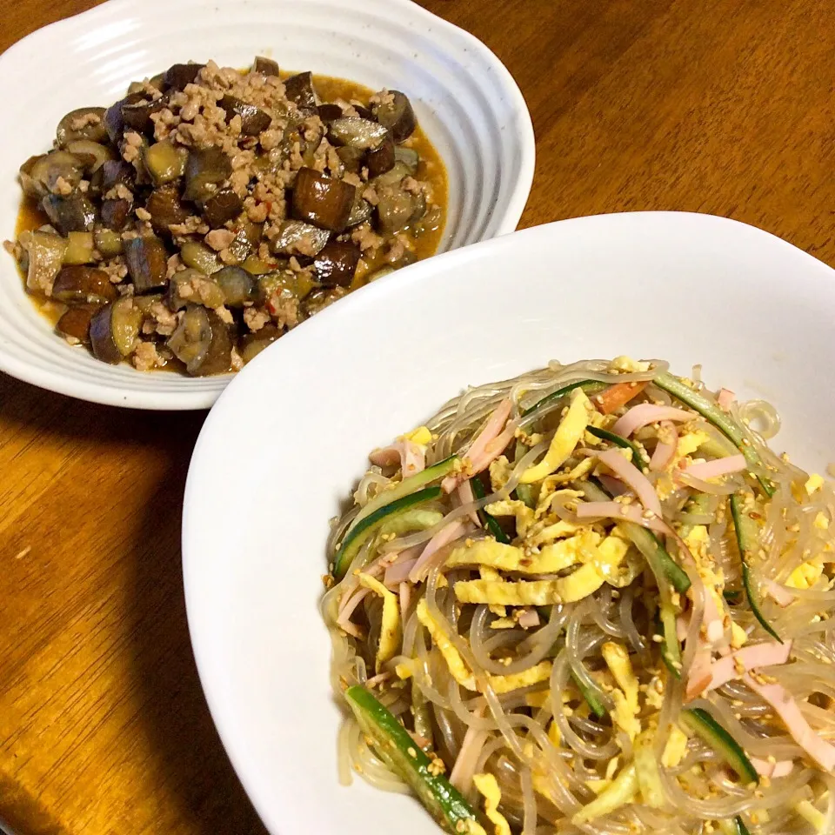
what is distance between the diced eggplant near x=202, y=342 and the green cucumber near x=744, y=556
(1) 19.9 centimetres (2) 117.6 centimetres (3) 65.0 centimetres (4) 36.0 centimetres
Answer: (1)
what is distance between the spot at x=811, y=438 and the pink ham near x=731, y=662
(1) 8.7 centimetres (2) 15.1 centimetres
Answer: (1)
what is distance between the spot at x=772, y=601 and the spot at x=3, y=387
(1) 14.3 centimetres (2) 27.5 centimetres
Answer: (2)
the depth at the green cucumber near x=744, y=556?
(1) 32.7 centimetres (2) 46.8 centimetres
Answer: (1)
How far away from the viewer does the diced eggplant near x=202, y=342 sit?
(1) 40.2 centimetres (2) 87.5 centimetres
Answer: (1)
